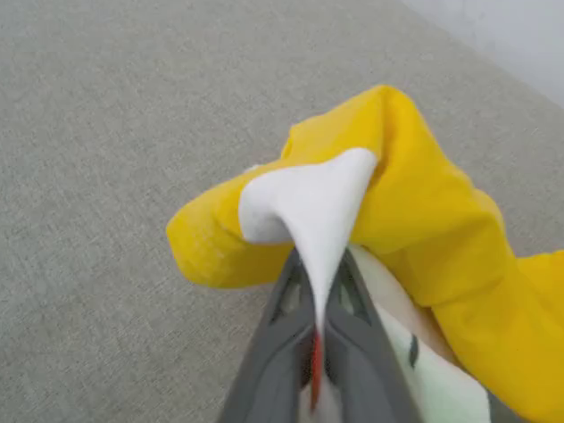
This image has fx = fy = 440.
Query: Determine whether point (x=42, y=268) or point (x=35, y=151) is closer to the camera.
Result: point (x=42, y=268)
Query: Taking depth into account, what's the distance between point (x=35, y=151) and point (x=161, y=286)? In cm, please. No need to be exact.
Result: approximately 12 centimetres
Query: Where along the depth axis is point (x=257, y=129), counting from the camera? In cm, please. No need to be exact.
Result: approximately 28 centimetres
